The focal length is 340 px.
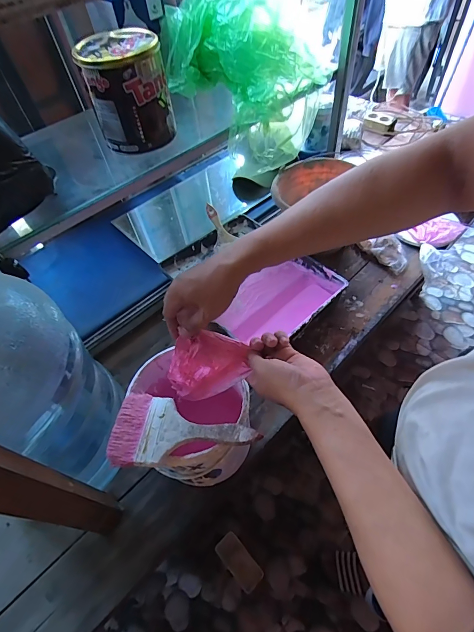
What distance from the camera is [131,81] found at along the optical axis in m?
0.595

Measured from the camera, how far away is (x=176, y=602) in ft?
3.555

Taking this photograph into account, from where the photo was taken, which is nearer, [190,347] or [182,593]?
[190,347]

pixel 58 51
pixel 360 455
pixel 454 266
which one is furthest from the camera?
pixel 454 266

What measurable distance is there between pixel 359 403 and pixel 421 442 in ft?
3.628

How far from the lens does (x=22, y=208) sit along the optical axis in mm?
547

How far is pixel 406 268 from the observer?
0.874m

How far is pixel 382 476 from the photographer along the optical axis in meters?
0.344

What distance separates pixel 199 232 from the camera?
4.919 ft

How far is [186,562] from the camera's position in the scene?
1.125 m

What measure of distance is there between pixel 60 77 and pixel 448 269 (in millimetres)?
1851

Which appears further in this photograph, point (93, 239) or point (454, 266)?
point (454, 266)

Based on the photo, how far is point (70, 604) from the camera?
525 mm

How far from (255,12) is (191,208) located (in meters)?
0.771

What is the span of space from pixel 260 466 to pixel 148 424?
0.922 metres

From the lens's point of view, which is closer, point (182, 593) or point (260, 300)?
point (260, 300)

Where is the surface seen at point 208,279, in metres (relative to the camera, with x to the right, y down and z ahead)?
(-0.033, -0.042, 0.403)

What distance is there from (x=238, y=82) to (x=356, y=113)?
88.7 cm

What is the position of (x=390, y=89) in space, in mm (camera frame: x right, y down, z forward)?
(904, -1335, 2029)

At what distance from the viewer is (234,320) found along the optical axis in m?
0.808

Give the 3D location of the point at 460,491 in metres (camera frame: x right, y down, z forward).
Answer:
(0.197, 0.155, 0.304)

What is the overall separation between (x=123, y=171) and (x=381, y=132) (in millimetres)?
1011

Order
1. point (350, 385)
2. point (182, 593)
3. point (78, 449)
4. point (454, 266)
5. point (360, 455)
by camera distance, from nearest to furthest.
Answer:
point (360, 455), point (78, 449), point (182, 593), point (350, 385), point (454, 266)
